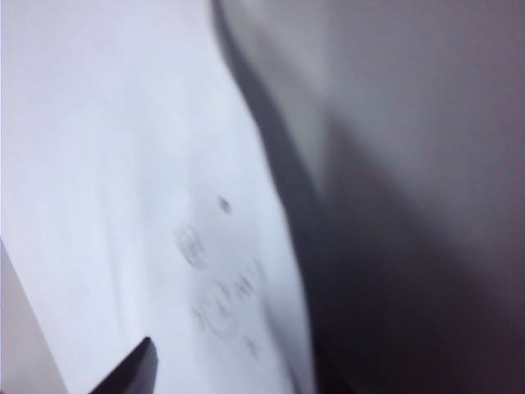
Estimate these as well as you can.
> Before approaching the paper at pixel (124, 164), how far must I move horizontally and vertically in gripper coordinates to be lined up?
4.4 cm to the left and 2.1 cm up
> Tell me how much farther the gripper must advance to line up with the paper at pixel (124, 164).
~5.7 cm
